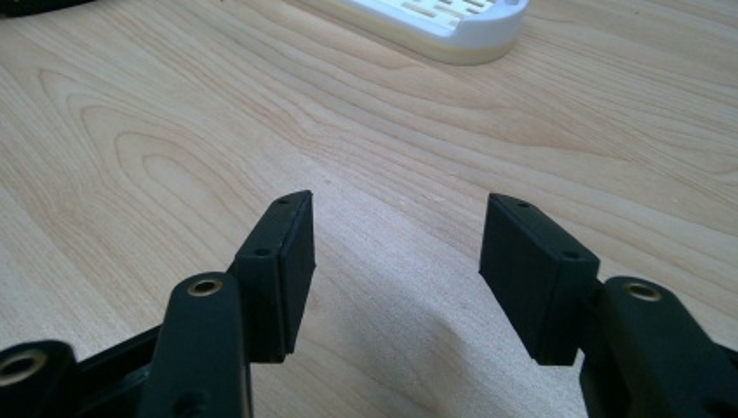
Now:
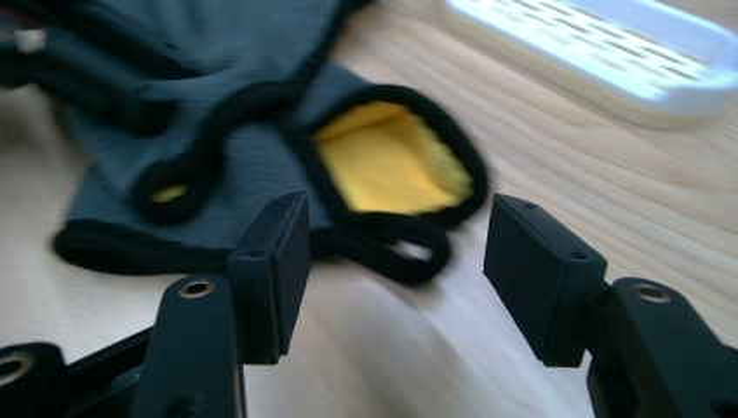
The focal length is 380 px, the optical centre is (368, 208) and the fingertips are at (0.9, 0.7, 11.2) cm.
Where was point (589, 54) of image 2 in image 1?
[401, 4]
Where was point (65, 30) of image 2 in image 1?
out of view
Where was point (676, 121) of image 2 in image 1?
[473, 54]
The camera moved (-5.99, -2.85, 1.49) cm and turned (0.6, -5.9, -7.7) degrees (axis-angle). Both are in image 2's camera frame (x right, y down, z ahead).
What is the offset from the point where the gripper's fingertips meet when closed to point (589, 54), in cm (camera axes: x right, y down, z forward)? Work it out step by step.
In image 1: (401, 4)
Lens distortion: small
Without the rotation = (401, 4) rotated by (-0.6, 5.9, 7.7) degrees = (468, 14)
Shift in x = 468 − 589 = -121 px
Pixels from centre = 468 − 368 = 100 px
Depth = (focal length × move right − pixels from centre × move ahead) / shift = (380 × (-5.99) − 100 × 1.49) / (-121) = (-2276.2 − 149) / (-121) = -2425.2 / (-121) = 20.0 cm
Right of the camera = (x − centre x) × depth / focal length = (589 − 368) × 20.0 / 380 = 11.6 cm
Down from the camera = (y − centre y) × depth / focal length = (54 − 208) × 20.0 / 380 = -8.1 cm
From the fingertips = (right, down, depth) − fingertips = (11.6, -8.1, 20.0) − (0.9, 0.7, 11.2) = (10.7, -8.8, 8.8) cm
Is that point where the fingertips would close? no
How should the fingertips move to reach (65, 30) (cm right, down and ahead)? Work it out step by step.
In image 1: out of view, so can't triangulate
Depth ≈ 13.9 cm
Right of the camera = (x − centre x) × depth / focal length = (65 − 368) × 13.9 / 380 = -11.1 cm
Down from the camera = (y − centre y) × depth / focal length = (30 − 208) × 13.9 / 380 = -6.5 cm
From the fingertips = (right, down, depth) − fingertips = (-11.1, -6.5, 13.9) − (0.9, 0.7, 11.2) = (-12.0, -7.2, 2.7) cm
Is that point where the fingertips would close? no
